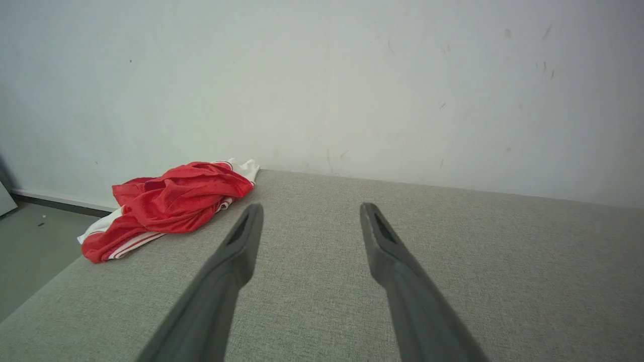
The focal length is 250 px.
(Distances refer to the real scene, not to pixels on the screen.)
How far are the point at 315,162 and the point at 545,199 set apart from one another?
0.467m

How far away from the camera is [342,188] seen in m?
0.436

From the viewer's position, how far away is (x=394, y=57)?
1.587 feet

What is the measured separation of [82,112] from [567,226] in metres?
1.191

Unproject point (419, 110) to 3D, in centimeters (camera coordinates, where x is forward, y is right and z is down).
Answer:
(52.1, 21.1, -13.5)

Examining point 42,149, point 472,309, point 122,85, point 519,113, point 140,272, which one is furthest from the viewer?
point 42,149

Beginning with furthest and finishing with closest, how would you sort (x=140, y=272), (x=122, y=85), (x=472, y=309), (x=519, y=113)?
(x=122, y=85) > (x=519, y=113) > (x=140, y=272) > (x=472, y=309)

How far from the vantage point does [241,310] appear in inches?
9.23

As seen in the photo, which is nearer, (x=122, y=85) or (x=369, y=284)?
(x=369, y=284)

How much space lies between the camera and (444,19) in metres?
0.434

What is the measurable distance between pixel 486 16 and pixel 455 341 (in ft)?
1.801

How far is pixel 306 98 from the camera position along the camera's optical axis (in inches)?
22.26

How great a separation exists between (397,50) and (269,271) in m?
0.455

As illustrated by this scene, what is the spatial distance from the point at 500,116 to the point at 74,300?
2.381 feet

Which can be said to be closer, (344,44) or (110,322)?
(110,322)

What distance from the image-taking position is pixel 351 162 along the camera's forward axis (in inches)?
24.31

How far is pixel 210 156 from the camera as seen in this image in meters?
0.710

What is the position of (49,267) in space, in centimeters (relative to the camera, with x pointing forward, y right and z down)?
(75.4, -87.3, 29.9)

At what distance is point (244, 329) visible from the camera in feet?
0.723

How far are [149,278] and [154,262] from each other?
2.4cm

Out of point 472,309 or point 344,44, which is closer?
point 472,309

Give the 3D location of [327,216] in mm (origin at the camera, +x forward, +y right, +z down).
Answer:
(355, 12, 60)

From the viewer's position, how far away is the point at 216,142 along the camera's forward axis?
0.682m
